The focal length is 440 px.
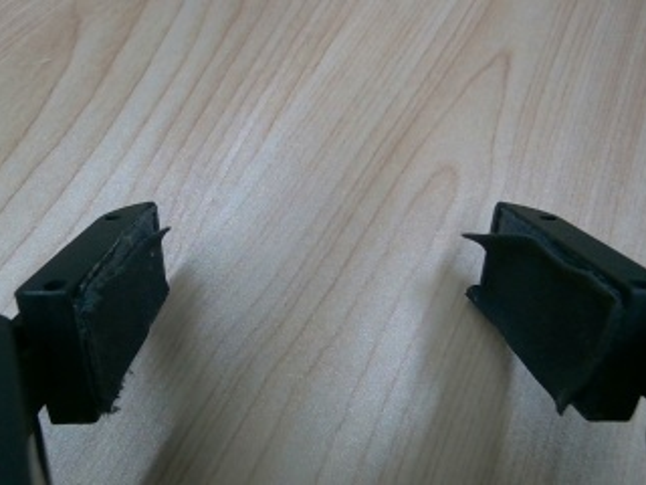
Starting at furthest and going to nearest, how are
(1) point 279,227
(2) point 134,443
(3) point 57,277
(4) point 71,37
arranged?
(4) point 71,37 > (1) point 279,227 > (2) point 134,443 > (3) point 57,277

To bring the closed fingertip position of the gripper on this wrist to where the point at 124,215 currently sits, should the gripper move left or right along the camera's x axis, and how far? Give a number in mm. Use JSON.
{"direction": "left", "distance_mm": 37}

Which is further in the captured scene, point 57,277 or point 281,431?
point 281,431

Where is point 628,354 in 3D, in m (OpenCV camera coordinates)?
(0.046, 0.017, 0.068)

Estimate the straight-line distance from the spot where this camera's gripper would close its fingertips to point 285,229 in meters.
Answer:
0.008

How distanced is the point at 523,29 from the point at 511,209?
86 mm

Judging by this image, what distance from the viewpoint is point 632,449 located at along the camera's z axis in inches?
3.72

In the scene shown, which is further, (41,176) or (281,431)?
(41,176)

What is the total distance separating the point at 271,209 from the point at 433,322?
0.158 feet

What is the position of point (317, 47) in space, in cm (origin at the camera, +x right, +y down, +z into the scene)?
(-0.2, -6.1, 13.6)

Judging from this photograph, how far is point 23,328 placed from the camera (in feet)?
0.202

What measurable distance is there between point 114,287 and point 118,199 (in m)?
0.050

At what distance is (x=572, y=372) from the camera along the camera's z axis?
0.245 ft

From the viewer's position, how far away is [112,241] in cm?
7.3

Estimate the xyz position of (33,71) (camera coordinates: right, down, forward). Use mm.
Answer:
(-88, -52, 127)

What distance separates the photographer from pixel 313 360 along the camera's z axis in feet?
0.322

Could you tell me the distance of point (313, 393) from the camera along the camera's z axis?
0.095 metres

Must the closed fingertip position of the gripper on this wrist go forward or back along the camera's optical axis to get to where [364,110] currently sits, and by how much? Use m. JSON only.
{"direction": "forward", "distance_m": 0.020}

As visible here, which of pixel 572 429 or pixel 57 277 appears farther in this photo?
pixel 572 429

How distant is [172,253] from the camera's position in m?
0.106

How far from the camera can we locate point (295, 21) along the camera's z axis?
0.140 m

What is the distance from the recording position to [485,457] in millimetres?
92

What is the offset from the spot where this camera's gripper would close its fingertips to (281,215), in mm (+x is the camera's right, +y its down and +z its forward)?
(-8, -2, 4)

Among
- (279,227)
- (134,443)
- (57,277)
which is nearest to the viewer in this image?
(57,277)

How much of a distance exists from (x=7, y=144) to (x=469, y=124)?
130 millimetres

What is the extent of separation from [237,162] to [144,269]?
0.046 m
